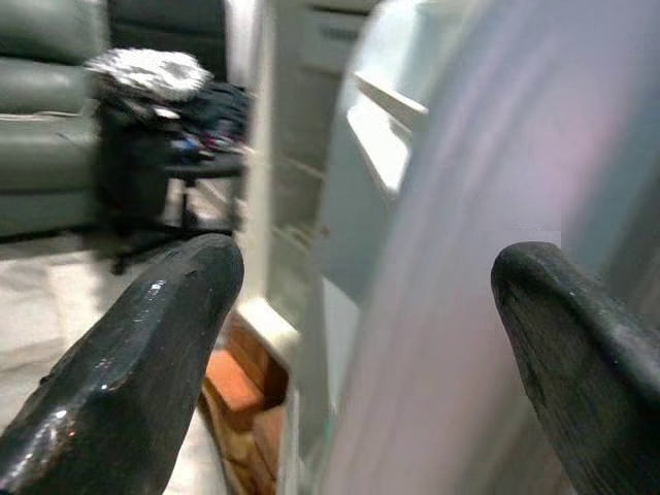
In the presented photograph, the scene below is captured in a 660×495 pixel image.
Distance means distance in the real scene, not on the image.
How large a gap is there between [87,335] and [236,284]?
0.041 metres

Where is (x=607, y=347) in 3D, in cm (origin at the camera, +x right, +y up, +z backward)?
(4.2, -1.6, -6.3)

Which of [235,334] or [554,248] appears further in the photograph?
[235,334]

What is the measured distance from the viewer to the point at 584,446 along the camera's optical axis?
69 millimetres

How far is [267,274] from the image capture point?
1.009 meters

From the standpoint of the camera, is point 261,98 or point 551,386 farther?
point 261,98

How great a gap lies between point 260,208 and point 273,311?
0.839 feet

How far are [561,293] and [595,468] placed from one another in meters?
0.028

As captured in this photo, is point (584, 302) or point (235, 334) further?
point (235, 334)

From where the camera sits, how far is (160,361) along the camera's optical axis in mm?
63

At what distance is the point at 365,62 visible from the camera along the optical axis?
1.467 feet

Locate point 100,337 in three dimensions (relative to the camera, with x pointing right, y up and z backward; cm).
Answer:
(-3.4, -1.5, -6.2)

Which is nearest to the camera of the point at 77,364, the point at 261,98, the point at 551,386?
the point at 77,364

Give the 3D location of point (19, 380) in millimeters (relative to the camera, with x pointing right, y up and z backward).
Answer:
(-742, -335, -985)

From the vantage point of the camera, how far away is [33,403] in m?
0.054

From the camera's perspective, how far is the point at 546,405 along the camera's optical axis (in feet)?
0.263

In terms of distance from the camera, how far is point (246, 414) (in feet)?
3.196

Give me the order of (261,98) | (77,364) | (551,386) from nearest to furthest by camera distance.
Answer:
(77,364), (551,386), (261,98)

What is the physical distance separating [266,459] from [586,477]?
0.826 metres

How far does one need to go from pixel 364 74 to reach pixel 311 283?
0.265 m

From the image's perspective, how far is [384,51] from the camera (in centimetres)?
43.9

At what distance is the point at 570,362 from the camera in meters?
0.072
